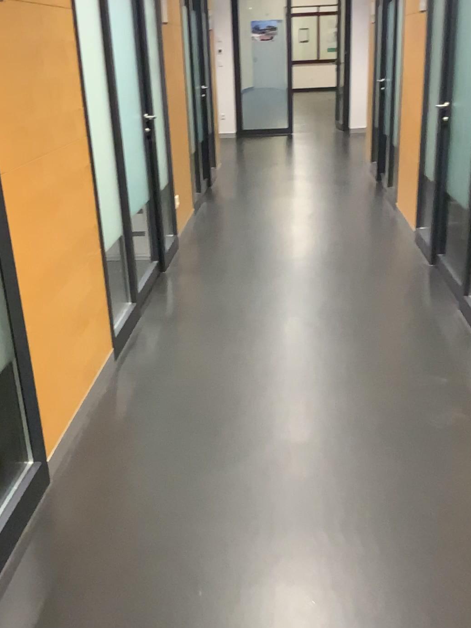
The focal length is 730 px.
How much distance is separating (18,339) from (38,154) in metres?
0.71

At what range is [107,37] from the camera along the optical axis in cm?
370

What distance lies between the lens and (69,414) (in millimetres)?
2822

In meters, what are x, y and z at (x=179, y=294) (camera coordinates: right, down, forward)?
(-0.35, -0.12, 4.51)

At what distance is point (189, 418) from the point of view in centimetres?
298

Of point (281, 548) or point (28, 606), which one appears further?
point (281, 548)

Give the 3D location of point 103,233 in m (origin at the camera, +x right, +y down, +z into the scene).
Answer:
(-0.64, -0.39, 3.59)

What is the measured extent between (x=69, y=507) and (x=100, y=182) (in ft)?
5.74

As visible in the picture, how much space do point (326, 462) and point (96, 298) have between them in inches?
48.3

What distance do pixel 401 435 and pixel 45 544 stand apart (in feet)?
4.43

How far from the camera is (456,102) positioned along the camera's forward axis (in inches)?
158

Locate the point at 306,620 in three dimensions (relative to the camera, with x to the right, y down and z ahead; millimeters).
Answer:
(184, 803, 1888)

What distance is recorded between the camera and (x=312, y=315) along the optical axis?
13.2 feet

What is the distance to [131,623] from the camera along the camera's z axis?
6.26 feet

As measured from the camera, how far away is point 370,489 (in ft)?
8.00

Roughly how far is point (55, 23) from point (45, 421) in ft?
4.80

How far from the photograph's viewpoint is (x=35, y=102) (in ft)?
8.63

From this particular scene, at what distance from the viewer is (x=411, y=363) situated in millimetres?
3353

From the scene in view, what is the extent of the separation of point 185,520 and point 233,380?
3.46 ft
